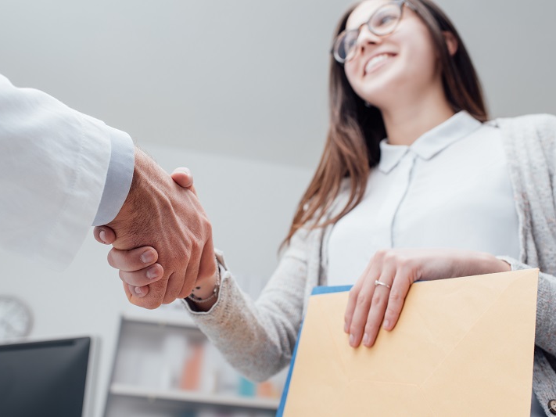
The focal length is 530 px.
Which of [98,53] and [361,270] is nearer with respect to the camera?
[361,270]

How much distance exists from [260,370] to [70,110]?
577 mm

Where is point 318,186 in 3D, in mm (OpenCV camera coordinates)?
(91, -49, 1188)

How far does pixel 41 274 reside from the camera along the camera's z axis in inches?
122

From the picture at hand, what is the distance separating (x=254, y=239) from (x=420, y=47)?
2.33 metres

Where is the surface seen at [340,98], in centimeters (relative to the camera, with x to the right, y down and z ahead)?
(15, -27, 128)

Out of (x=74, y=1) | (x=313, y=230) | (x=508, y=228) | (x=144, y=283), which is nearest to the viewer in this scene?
(x=144, y=283)

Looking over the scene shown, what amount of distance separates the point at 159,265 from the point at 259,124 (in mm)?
2551

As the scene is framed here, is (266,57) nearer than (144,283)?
No

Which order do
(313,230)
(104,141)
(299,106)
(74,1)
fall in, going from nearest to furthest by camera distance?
(104,141)
(313,230)
(74,1)
(299,106)

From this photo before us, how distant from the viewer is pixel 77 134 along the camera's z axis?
511mm

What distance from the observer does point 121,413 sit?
2.53 m

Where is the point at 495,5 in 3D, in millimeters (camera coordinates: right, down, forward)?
(928, -869, 2275)

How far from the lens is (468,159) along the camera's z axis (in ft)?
3.15

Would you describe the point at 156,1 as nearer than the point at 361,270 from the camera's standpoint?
No

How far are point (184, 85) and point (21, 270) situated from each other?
146cm

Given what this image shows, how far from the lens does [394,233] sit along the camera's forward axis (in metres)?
0.92

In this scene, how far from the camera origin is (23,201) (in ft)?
1.54

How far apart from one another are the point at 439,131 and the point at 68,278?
8.65 feet

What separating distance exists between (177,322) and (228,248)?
2.49 ft

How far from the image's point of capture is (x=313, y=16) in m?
2.37

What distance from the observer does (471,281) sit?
1.81ft

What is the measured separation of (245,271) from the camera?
3.19 meters
